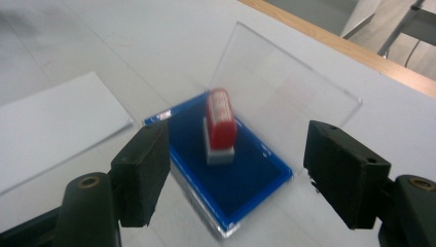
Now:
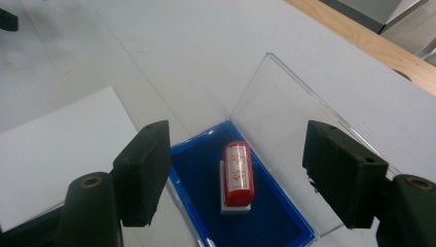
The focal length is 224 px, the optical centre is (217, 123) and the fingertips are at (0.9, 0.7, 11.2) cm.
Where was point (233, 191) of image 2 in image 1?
[217, 126]
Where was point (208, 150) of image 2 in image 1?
[190, 115]
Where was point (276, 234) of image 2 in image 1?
[258, 176]
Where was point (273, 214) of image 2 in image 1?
[255, 161]
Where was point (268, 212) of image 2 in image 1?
[251, 160]
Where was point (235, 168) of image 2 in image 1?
[218, 106]
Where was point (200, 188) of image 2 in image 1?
[186, 145]
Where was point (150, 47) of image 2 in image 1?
[130, 41]
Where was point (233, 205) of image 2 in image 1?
[218, 147]
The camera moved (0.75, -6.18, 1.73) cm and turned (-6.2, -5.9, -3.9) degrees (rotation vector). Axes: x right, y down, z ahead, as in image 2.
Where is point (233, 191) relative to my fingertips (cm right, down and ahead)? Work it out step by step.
Match in image 1: (217, 126)
Lens distortion: small
Without the rotation = (217, 126) rotated by (6.2, 5.9, 3.9) degrees = (241, 102)
Shift in y = 102 - 191 = -89 px
Pixels from centre = 102 - 123 = -21 px
Depth = (focal length × move down - pixels from centre × move ahead) / shift = (224 × (-6.18) - (-21) × 1.73) / (-89) = (-1384.32 - (-36.33)) / (-89) = -1347.99 / (-89) = 15.1 cm
Right of the camera = (x - centre x) × depth / focal length = (233 - 217) × 15.1 / 224 = 1.1 cm
Down from the camera = (y - centre y) × depth / focal length = (191 - 123) × 15.1 / 224 = 4.6 cm
From the fingertips = (right, down, depth) - fingertips = (1.1, 4.6, 15.1) - (0.9, 0.7, 11.2) = (0.2, 3.9, 3.9) cm
If I closed now, would that point be between the fingertips? no
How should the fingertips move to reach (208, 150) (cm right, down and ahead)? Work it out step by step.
Match in image 1: (190, 115)
Lens distortion: small
Without the rotation = (190, 115) rotated by (6.2, 5.9, 3.9) degrees = (214, 90)
Shift in y = 90 - 150 = -60 px
Pixels from centre = 90 - 123 = -33 px
Depth = (focal length × move down - pixels from centre × move ahead) / shift = (224 × (-6.18) - (-33) × 1.73) / (-60) = (-1384.32 - (-57.09)) / (-60) = -1327.23 / (-60) = 22.1 cm
Right of the camera = (x - centre x) × depth / focal length = (208 - 217) × 22.1 / 224 = -0.9 cm
Down from the camera = (y - centre y) × depth / focal length = (150 - 123) × 22.1 / 224 = 2.7 cm
From the fingertips = (right, down, depth) - fingertips = (-0.9, 2.7, 22.1) - (0.9, 0.7, 11.2) = (-1.8, 2.0, 10.9) cm
If I closed now, would that point be between the fingertips? no
